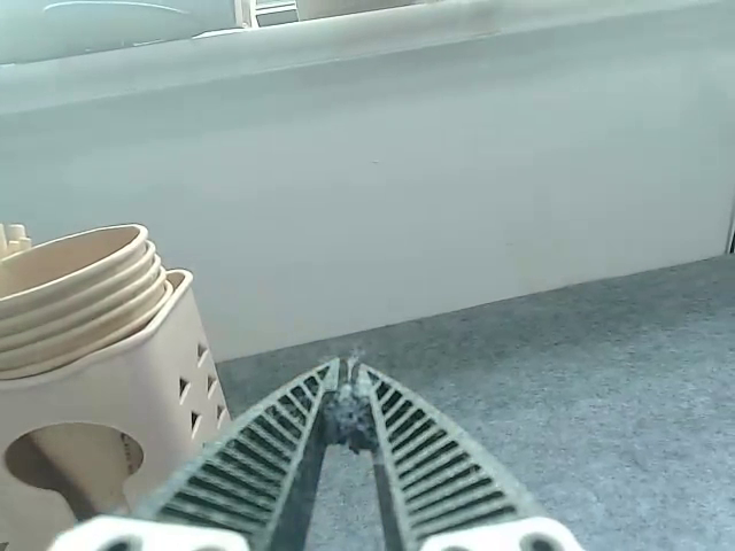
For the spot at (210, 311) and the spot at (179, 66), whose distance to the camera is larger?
spot at (210, 311)
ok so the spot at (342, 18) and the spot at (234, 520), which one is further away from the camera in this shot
spot at (342, 18)
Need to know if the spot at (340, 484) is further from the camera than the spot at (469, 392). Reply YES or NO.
NO
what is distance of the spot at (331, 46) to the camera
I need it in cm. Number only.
38.9
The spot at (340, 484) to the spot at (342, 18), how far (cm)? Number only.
32.5
